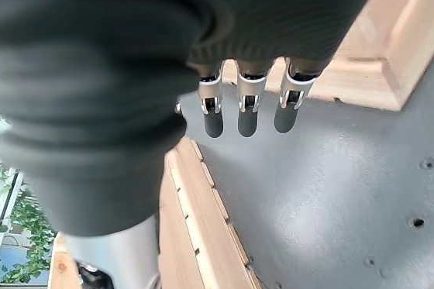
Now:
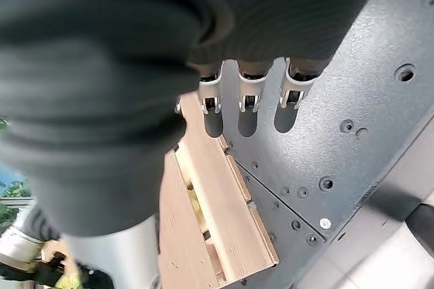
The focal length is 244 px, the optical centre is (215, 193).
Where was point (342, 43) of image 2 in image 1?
[351, 187]
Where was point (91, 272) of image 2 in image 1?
on the gripper
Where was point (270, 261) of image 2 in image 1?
out of view
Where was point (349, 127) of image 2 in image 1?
[370, 263]
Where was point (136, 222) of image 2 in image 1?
on the gripper
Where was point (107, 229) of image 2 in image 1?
on the gripper
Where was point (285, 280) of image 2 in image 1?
out of view
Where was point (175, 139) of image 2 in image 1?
on the gripper
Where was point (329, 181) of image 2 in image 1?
out of view
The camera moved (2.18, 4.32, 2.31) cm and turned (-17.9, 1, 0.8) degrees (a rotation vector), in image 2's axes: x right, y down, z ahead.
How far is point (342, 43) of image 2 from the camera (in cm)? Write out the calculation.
Match in image 1: (351, 187)
Lens distortion: small
Corrected for the turn = (351, 187) rotated by (17.9, -1, -0.8) degrees = (353, 106)
Parallax in y = 106 − 43 = 63 px
Pixels from centre = 106 − 193 = -87 px
Depth = (focal length × move down − pixels from centre × move ahead) / parallax = (244 × 4.32 − (-87) × 2.31) / 63 = (1054.08 − (-200.97)) / 63 = 1255.05 / 63 = 19.9 cm
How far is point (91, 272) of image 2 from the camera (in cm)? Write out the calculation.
Match in image 1: it moves with the camera, so can't triangulate
Depth by eye ≈ 7.3 cm
